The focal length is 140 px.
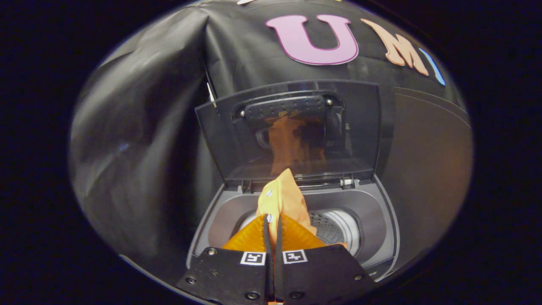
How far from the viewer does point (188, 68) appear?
271 millimetres

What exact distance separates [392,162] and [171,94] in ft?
2.700

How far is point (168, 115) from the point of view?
11.10 inches

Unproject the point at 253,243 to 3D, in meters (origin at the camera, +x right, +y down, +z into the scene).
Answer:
(-0.016, 0.072, 0.082)

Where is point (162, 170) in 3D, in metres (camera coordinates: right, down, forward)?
(-0.315, 0.040, 0.295)

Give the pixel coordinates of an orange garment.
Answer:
[283,202]

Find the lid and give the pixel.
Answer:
(372, 126)

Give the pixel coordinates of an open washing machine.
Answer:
(381,237)

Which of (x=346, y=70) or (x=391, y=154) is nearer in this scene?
(x=346, y=70)

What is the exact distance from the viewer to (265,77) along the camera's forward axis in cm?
37.7

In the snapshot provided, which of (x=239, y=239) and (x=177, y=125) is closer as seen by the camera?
(x=239, y=239)

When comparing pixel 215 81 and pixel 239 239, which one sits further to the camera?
pixel 215 81

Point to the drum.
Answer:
[338,226]

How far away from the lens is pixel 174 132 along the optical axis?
317mm

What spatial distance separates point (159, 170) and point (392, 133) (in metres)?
0.764

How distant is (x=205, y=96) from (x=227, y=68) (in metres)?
0.134

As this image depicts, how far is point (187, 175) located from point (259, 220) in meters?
0.382

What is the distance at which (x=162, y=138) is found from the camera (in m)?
0.282

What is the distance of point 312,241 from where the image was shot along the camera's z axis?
8.4 cm

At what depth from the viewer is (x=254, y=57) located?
33.4cm

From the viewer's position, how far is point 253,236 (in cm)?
9.3
